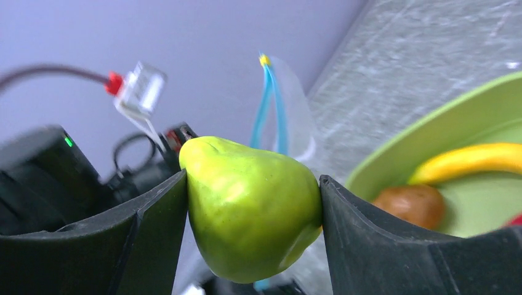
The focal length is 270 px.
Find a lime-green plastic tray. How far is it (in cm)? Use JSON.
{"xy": [479, 119], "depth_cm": 32.0}
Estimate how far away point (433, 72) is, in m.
0.44
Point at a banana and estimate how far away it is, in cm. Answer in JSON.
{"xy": [486, 157], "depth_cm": 30.2}
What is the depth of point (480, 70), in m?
0.39
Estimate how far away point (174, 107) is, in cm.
55.0
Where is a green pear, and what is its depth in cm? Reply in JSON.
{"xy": [256, 208], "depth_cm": 11.3}
